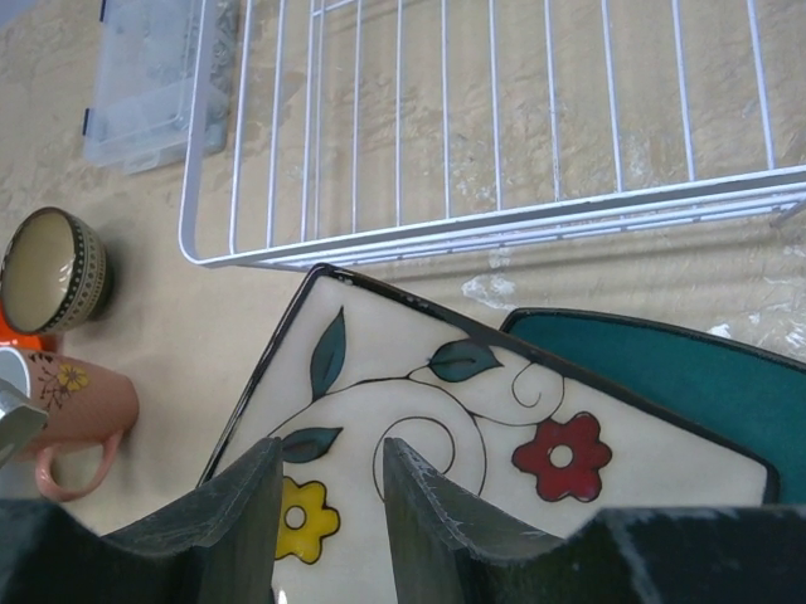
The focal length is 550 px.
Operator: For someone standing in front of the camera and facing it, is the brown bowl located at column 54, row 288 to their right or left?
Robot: right
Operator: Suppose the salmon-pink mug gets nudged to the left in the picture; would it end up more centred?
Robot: no
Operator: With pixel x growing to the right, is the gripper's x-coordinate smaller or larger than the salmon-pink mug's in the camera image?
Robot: larger
